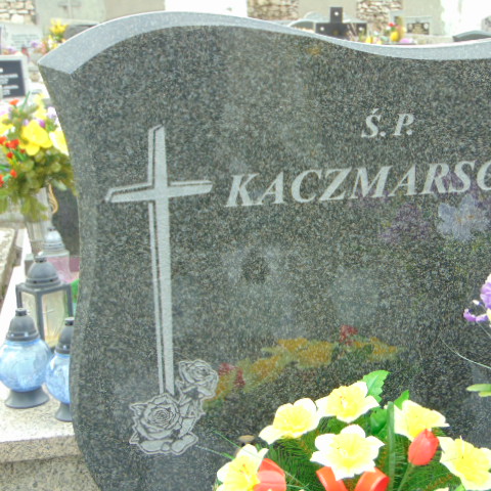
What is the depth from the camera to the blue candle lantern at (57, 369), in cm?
230.0
